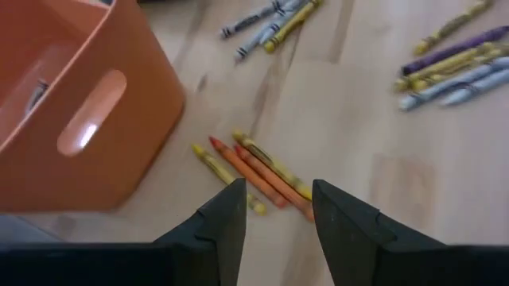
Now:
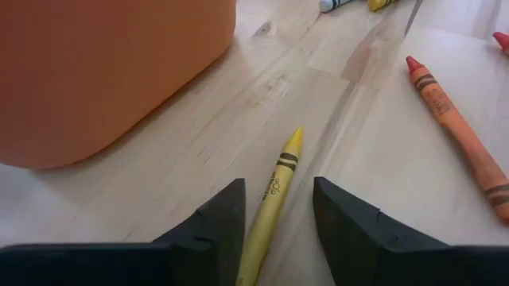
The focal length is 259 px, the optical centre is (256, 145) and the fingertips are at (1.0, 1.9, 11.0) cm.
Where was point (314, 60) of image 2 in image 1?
[236, 101]
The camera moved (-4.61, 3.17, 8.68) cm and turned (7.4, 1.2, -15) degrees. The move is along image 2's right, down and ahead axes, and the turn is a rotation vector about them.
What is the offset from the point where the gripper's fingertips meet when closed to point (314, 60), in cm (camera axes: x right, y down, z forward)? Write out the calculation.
Match in image 1: (236, 101)
Lens distortion: small
With the camera's turn undone = (236, 101) rotated by (-7.4, -1.2, 15) degrees = (239, 130)
Parallax in x = 239 − 314 = -75 px
Pixels from centre = 239 − 256 = -17 px
Depth = (focal length × move right − pixels from centre × move ahead) ÷ parallax = (259 × (-4.61) − (-17) × 8.68) ÷ (-75) = (-1193.99 − (-147.56)) ÷ (-75) = -1046.43 ÷ (-75) = 14.0 cm
Right of the camera = (x − centre x) × depth ÷ focal length = (314 − 256) × 14.0 ÷ 259 = 3.1 cm
Down from the camera = (y − centre y) × depth ÷ focal length = (60 − 145) × 14.0 ÷ 259 = -4.6 cm
Offset = (right, down, depth) − fingertips = (3.1, -4.6, 14.0) − (1.0, 1.9, 11.0) = (2.1, -6.5, 3.0) cm
Between the fingers? no
